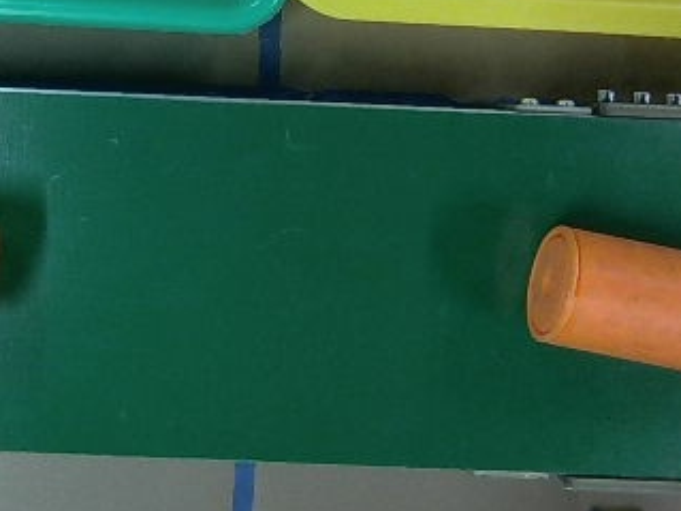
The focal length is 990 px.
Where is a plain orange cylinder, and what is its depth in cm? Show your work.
Pixel: (611, 296)
Endpoints: (643, 363), (666, 250)
Apparent span = √((666 - 643)² + (363 - 250)²) = 115 px
Real span ≈ 4.5 cm
Distance from the camera = focal length × real span / apparent span = 990 × 4.5 / 115 = 38.7 cm
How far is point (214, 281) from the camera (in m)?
0.41
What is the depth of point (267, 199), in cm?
40.4
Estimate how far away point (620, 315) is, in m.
0.38
